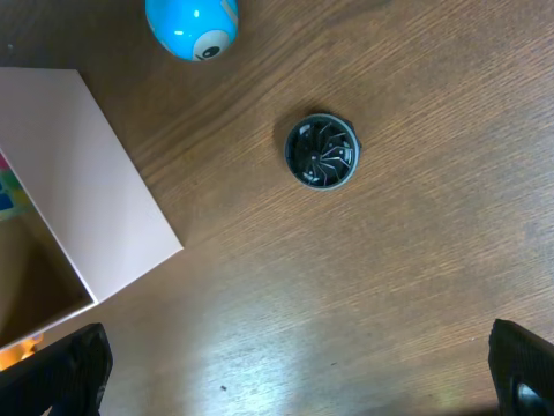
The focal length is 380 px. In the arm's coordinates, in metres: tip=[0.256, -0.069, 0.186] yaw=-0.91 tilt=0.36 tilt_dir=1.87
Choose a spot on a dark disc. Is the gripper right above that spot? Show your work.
Dark disc: at (322, 150)
Where the gripper would land: (381, 178)
Offset right in the image: about -0.038 m
Offset up in the image: about 0.022 m
Image right, in the arm's axes = (cos(yaw), sin(yaw)) = (cos(-0.91), sin(-0.91)) = (0.614, -0.790)
Image up, in the arm's axes = (-sin(yaw), cos(yaw)) = (0.790, 0.614)
Move = offset right * image right + offset up * image up = -0.038 * (0.614, -0.790) + 0.022 * (0.790, 0.614) = (-0.006, 0.044) m
New position = tip + move = (0.256, -0.069) + (-0.006, 0.044) = (0.250, -0.025) m
Length of the move = sqrt((-0.006)^2 + 0.044^2) = 0.044 m
Lined up (within 0.02 m)? 0.044 >= 0.02, so no
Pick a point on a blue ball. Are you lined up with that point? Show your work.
Blue ball: at (192, 23)
Where the gripper would land: (381, 178)
Offset right in the image: about -0.115 m
Offset up in the image: about 0.101 m
Image right, in the arm's axes = (cos(yaw), sin(yaw)) = (cos(-0.91), sin(-0.91)) = (0.614, -0.790)
Image up, in the arm's axes = (-sin(yaw), cos(yaw)) = (0.790, 0.614)
Move = offset right * image right + offset up * image up = -0.115 * (0.614, -0.790) + 0.101 * (0.790, 0.614) = (0.009, 0.153) m
New position = tip + move = (0.256, -0.069) + (0.009, 0.153) = (0.265, 0.084) m
Length of the move = sqrt(0.009^2 + 0.153^2) = 0.153 m
Lined up (within 0.02 m)? 0.153 >= 0.02, so no
